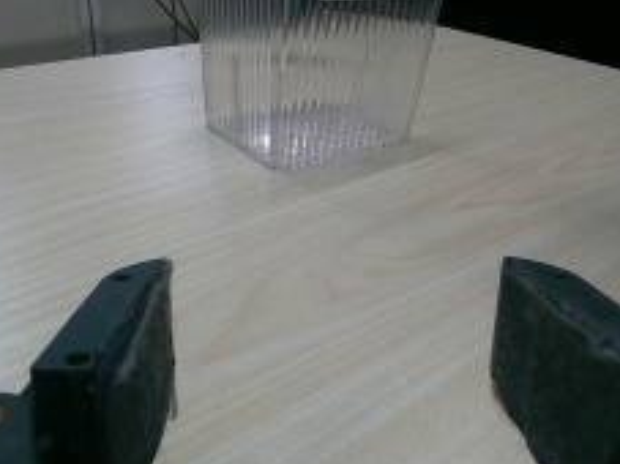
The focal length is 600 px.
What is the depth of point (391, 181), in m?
0.308
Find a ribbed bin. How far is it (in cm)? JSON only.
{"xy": [320, 12], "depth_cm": 27.1}
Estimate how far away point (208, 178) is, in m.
0.298
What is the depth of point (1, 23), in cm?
146.1
